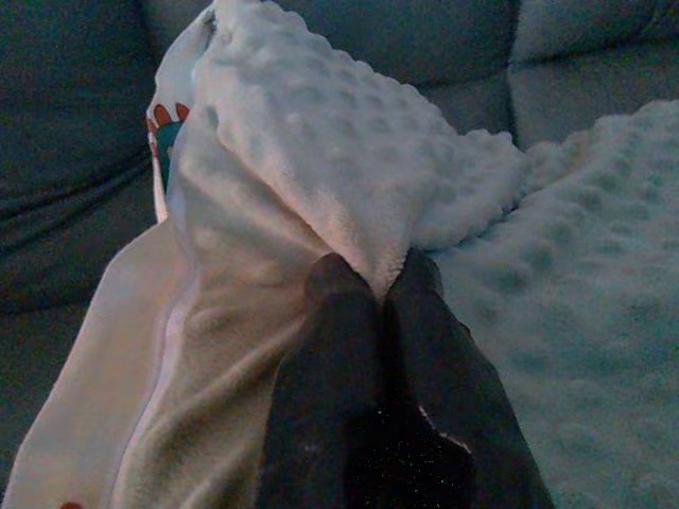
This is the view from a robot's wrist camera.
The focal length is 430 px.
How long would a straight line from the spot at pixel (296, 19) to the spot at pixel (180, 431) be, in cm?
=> 16.8 centimetres
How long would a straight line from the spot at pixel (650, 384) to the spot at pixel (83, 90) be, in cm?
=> 68.7 centimetres
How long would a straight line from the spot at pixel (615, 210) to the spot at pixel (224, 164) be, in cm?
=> 12.3 centimetres
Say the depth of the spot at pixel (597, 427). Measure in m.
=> 0.083 metres
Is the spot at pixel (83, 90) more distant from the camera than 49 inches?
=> No
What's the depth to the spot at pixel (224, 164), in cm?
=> 12.0 centimetres
